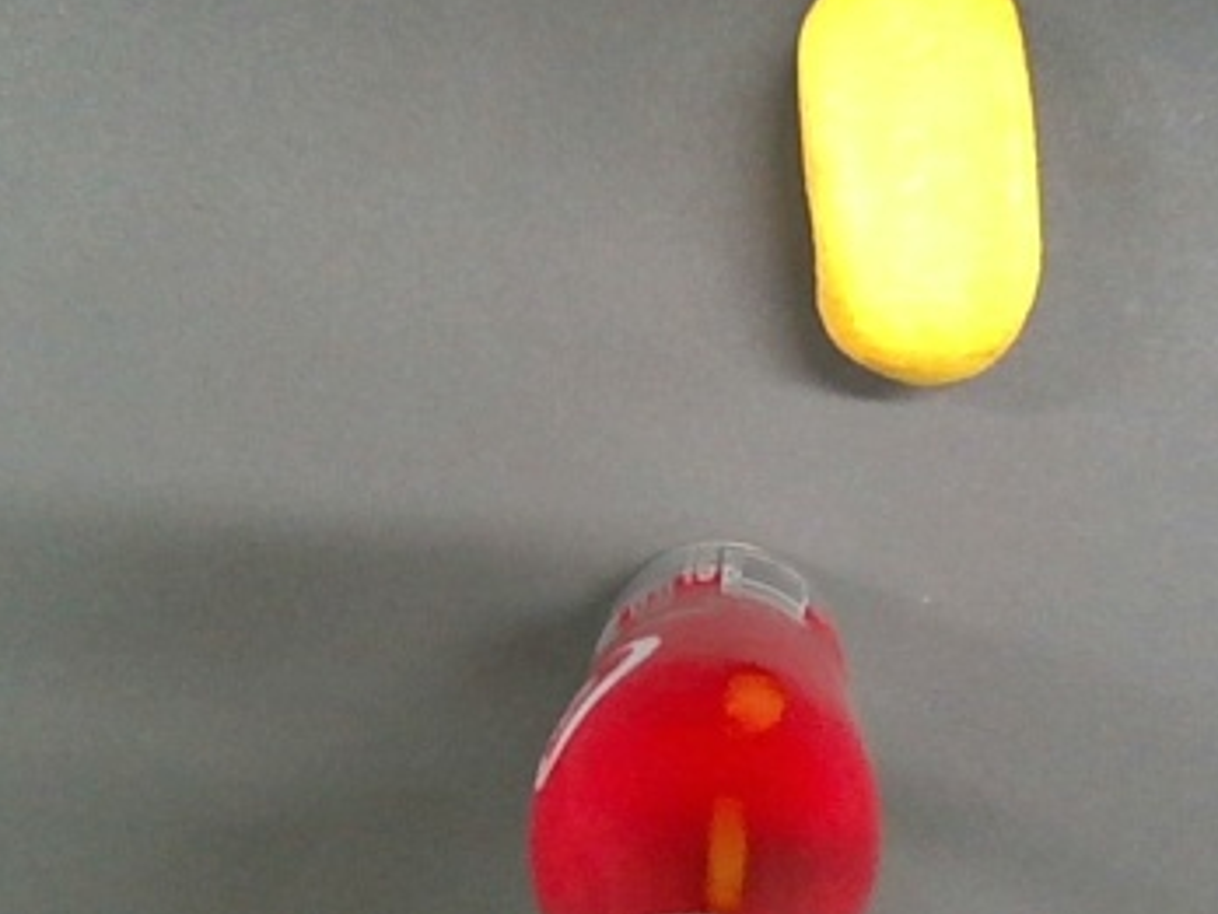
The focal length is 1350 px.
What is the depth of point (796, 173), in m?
0.285
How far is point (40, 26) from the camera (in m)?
0.279
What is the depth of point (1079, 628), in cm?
30.0
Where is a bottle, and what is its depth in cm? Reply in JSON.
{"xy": [701, 824], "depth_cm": 17.1}
